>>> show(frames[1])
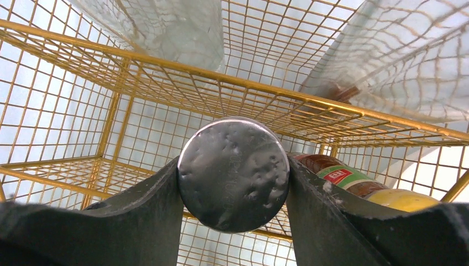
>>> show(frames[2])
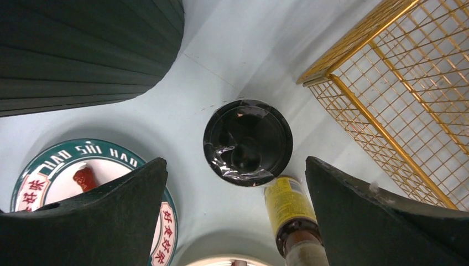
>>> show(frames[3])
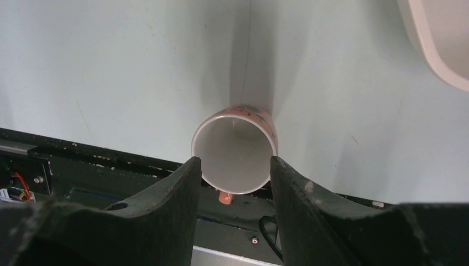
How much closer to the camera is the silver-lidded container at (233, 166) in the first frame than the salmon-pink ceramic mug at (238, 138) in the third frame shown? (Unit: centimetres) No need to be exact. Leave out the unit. 20
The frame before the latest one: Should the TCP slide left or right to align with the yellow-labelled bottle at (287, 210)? right
